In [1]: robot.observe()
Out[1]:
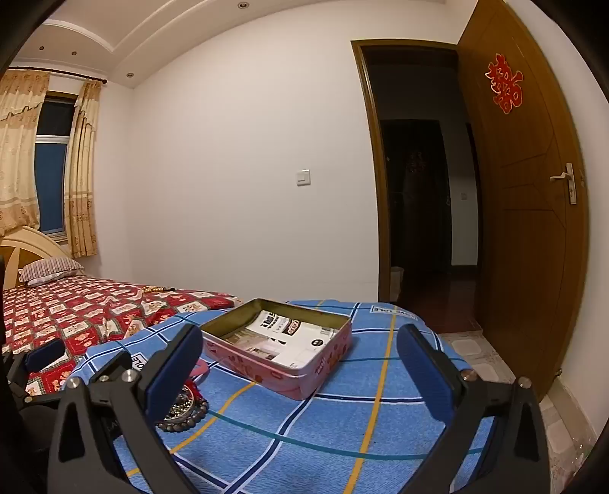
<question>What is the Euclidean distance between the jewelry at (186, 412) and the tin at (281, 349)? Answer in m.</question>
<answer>0.18</answer>
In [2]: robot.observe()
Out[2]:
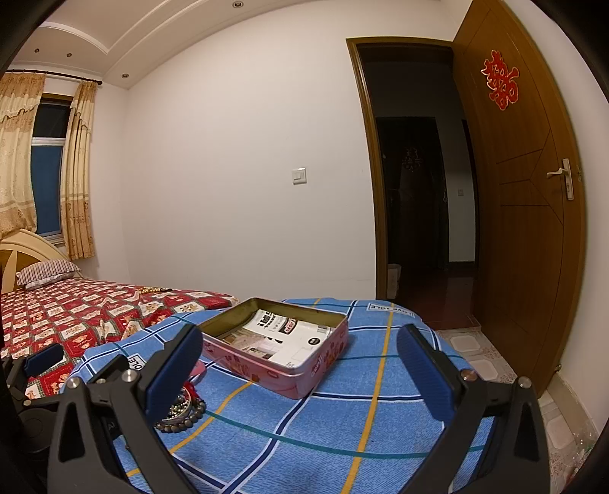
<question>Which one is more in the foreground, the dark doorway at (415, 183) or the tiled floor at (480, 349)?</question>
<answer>tiled floor</answer>
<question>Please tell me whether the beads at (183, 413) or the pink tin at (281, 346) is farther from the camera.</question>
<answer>pink tin</answer>
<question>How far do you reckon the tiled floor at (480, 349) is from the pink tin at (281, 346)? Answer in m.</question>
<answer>1.36</answer>
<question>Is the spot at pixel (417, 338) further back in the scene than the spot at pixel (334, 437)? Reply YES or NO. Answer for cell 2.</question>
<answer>NO.</answer>
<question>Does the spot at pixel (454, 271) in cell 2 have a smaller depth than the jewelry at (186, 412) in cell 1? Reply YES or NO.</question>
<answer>NO.</answer>
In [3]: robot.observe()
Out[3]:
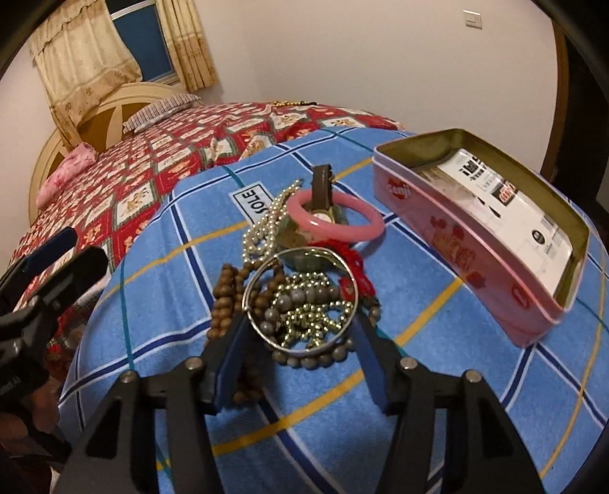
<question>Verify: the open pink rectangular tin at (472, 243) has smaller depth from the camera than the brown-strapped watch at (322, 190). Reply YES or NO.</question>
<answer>YES.</answer>
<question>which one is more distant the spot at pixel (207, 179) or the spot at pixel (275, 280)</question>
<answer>spot at pixel (207, 179)</answer>
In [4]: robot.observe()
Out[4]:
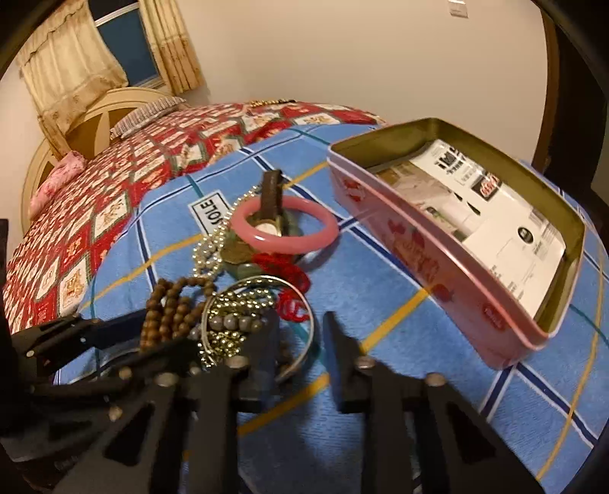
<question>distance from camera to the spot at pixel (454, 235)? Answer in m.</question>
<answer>0.15</answer>
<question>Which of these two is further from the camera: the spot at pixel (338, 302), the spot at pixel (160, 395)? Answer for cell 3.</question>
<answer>spot at pixel (338, 302)</answer>
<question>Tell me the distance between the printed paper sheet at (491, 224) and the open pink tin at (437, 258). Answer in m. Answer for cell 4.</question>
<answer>0.10</answer>
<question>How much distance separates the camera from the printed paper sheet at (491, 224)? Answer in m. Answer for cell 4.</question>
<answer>0.14</answer>
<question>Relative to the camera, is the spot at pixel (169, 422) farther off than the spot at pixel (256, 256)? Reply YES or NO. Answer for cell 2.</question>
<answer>NO.</answer>
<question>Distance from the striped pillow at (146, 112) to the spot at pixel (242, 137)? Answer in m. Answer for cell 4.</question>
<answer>1.51</answer>
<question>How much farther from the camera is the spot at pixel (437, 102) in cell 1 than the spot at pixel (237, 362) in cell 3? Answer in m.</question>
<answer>2.05</answer>
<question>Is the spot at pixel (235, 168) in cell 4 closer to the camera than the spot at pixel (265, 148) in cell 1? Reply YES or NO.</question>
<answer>YES.</answer>
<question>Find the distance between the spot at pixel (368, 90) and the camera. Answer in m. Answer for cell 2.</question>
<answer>1.12</answer>
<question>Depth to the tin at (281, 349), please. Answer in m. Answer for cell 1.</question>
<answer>0.35</answer>
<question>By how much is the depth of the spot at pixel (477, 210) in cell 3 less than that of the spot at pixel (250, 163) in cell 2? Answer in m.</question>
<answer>1.27</answer>
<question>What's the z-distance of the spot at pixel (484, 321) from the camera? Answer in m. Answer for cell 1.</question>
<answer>1.18</answer>
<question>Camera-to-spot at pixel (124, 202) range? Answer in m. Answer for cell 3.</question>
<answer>0.31</answer>
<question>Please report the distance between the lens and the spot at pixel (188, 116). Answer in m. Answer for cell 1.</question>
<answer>1.52</answer>
